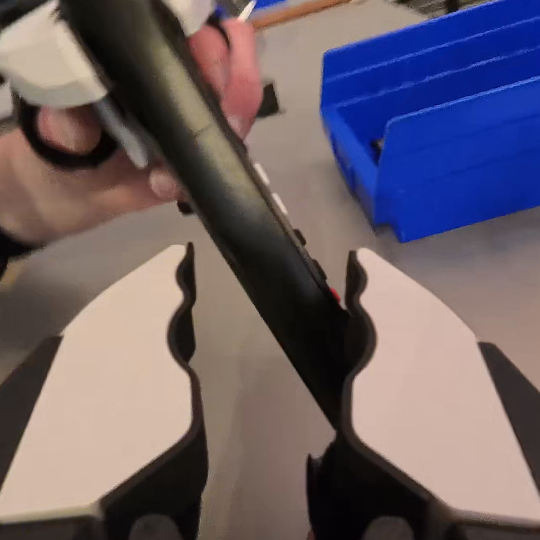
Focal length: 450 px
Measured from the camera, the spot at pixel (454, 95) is 470 mm away.
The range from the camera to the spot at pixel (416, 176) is 307 mm.
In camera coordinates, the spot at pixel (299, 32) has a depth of 1432 mm.
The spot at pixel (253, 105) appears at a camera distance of 193 mm.
